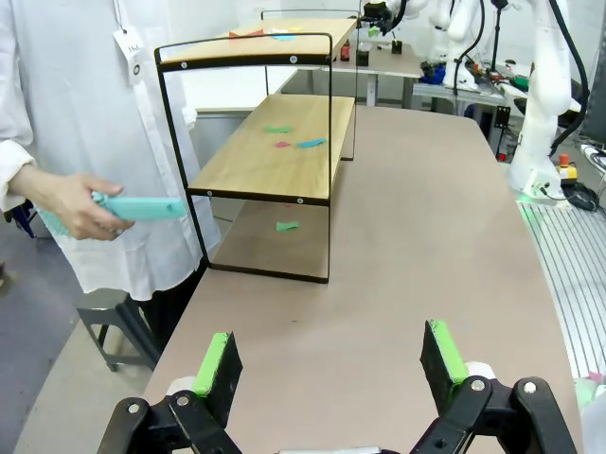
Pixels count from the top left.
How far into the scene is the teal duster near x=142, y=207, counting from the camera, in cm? ~41.8 cm
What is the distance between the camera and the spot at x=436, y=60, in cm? ~216.9 cm
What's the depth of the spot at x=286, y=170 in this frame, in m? ~0.487 m
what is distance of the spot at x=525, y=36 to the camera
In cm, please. ~261.8 cm
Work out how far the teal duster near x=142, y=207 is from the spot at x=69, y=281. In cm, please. ~171.8 cm
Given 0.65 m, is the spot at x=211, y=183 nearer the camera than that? yes
